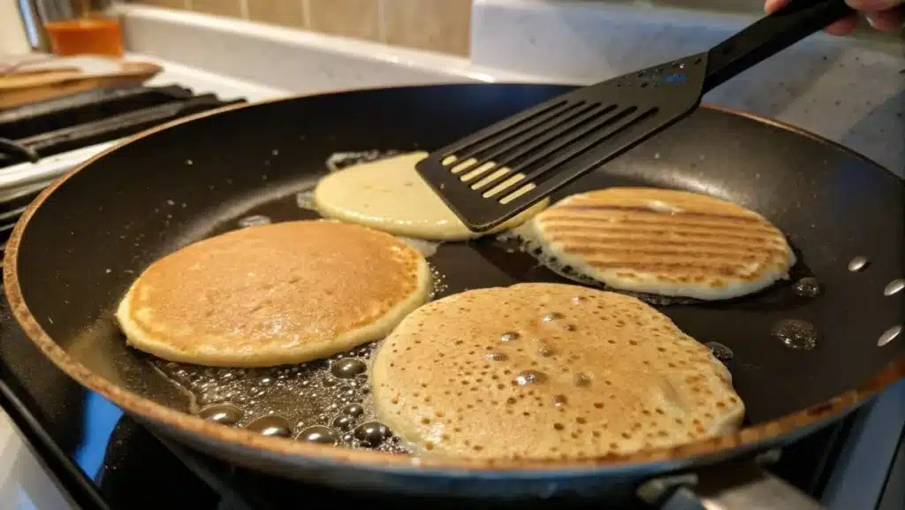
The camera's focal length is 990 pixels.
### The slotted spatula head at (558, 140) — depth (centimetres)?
36.6 cm.

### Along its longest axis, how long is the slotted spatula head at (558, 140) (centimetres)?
10.9 cm.

